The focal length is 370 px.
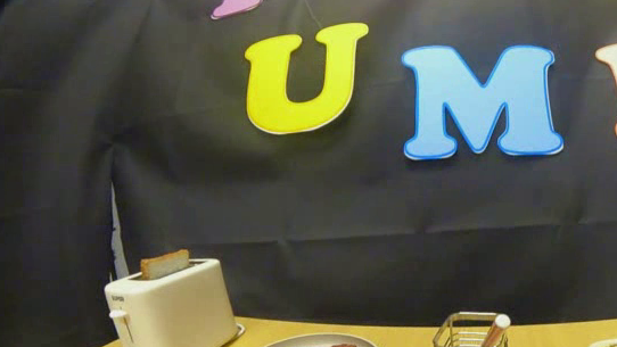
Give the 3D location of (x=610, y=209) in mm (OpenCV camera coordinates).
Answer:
(540, 55, 513)

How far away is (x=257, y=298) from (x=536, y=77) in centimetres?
78.3

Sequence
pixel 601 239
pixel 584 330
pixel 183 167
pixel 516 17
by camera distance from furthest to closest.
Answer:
pixel 183 167 → pixel 516 17 → pixel 601 239 → pixel 584 330

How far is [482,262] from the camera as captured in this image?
60.1cm

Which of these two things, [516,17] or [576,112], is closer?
[576,112]

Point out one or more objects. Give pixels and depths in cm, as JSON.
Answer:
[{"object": "toaster", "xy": [170, 315], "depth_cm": 50.5}]

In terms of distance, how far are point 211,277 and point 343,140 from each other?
0.385 m

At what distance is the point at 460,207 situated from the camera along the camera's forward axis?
63.6 cm

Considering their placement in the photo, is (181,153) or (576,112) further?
(181,153)

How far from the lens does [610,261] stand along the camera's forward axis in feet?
1.618

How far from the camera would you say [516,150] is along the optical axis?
614 millimetres

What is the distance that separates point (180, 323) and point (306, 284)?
300 millimetres

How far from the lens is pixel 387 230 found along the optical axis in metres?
0.684

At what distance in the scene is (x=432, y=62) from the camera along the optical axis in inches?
28.21

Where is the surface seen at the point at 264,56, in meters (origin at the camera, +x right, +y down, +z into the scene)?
(-0.132, -0.327, 0.886)

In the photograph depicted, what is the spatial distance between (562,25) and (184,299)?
3.058 feet

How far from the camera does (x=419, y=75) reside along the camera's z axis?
720mm

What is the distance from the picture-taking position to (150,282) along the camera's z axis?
1.652 feet
